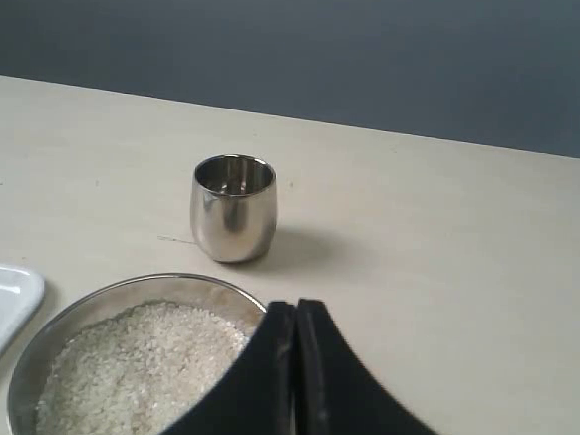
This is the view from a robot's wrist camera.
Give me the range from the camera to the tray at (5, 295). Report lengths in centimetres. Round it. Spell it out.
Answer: thirty-seven centimetres
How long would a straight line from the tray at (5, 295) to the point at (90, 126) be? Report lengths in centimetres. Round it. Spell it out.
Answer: thirty centimetres
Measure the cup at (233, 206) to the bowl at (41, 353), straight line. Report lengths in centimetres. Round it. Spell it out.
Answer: sixteen centimetres
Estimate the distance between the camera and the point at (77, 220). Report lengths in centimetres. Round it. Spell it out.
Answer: forty-six centimetres
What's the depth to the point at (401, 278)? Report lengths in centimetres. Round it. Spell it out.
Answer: forty-three centimetres
